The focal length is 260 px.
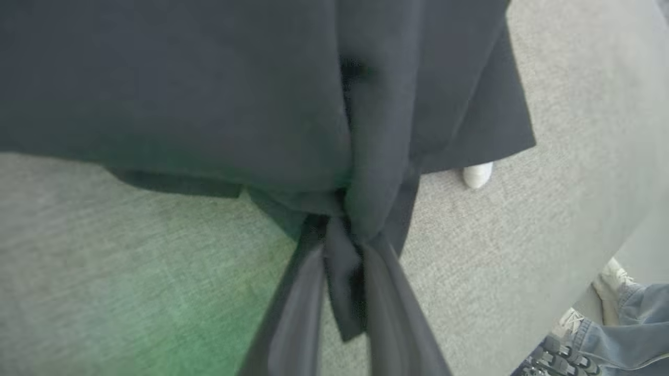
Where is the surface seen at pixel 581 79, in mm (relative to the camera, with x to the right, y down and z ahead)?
(168, -67, 167)

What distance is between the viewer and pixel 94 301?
7.1 centimetres

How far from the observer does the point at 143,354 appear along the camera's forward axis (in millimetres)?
74

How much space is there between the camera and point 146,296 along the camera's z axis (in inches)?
3.00

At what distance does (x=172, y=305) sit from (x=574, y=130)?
23.2cm

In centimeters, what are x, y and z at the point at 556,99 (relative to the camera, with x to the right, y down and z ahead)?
(14.0, -4.9, 15.7)

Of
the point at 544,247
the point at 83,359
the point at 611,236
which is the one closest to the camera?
the point at 83,359

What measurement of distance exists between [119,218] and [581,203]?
0.238 m

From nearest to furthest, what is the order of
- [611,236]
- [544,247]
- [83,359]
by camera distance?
[83,359]
[544,247]
[611,236]

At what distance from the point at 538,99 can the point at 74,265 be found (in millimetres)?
228

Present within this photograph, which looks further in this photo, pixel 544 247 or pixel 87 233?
pixel 544 247

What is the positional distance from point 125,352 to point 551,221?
20.7cm

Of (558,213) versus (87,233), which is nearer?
(87,233)

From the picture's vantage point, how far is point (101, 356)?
7.0 cm

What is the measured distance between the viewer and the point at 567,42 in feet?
0.546

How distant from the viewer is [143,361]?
0.241 ft

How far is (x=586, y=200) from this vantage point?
0.517 feet

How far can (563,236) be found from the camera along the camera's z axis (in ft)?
0.488

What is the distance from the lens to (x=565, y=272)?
0.147 meters

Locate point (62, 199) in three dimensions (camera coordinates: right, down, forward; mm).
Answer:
(-82, 7, 72)

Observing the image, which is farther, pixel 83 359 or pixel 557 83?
pixel 557 83

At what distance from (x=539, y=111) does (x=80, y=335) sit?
0.757ft
